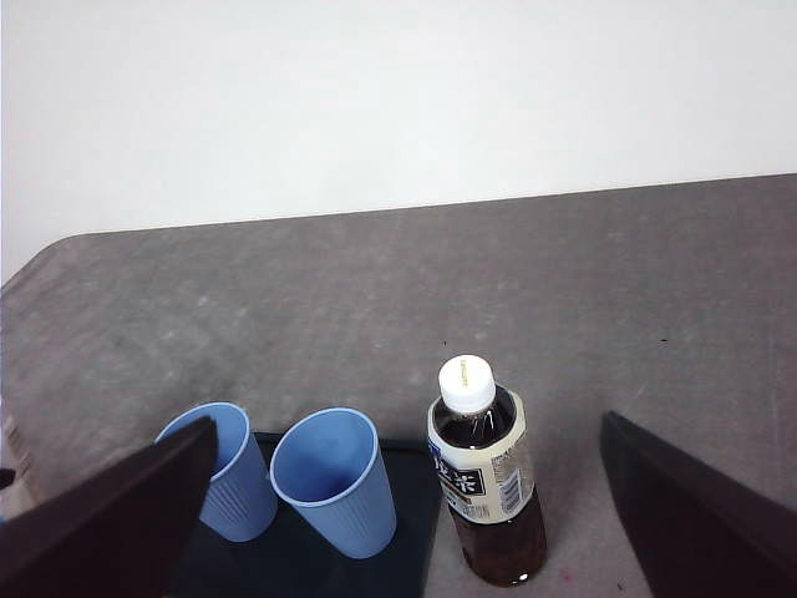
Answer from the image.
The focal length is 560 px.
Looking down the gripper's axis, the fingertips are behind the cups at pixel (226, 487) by 25 centimeters.
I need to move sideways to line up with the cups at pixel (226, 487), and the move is 14 centimeters to the left.
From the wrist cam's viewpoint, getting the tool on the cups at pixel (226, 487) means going down.
